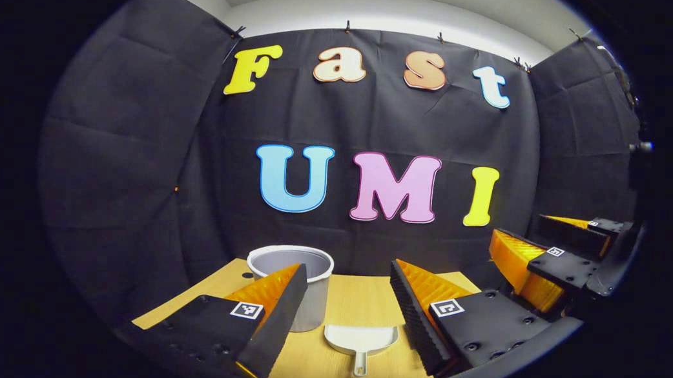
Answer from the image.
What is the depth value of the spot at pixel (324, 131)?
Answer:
About 0.680 meters.
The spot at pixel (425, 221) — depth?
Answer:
About 0.657 meters.
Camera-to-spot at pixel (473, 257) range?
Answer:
About 0.643 meters.
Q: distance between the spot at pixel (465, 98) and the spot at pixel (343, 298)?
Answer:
About 0.926 meters.
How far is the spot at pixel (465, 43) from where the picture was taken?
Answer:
About 0.602 meters.
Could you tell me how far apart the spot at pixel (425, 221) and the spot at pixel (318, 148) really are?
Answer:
About 0.466 meters.
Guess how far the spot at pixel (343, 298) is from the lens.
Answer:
About 0.586 meters.
